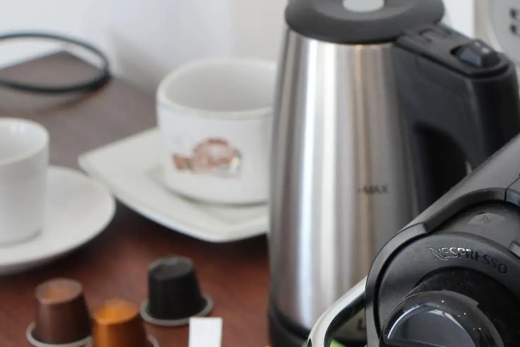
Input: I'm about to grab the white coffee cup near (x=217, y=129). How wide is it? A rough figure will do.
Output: 8 cm
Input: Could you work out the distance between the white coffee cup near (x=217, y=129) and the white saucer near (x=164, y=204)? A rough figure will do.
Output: 7 cm
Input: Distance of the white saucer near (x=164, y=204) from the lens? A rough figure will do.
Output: 112 cm
